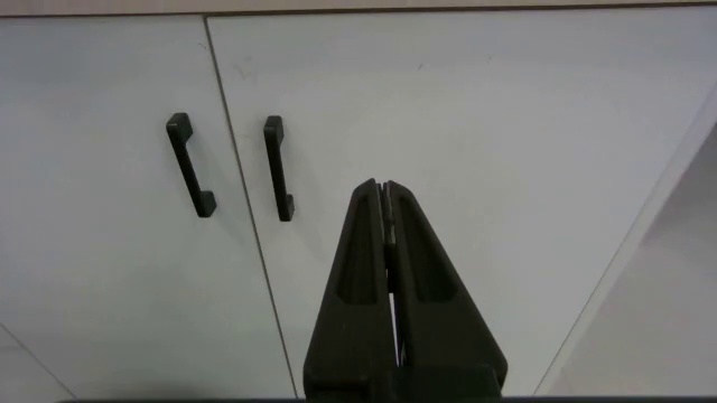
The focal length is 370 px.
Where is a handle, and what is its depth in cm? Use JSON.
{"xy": [180, 132], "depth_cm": 29.3}
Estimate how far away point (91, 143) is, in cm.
33.5
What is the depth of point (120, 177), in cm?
36.1
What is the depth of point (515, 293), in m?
0.465
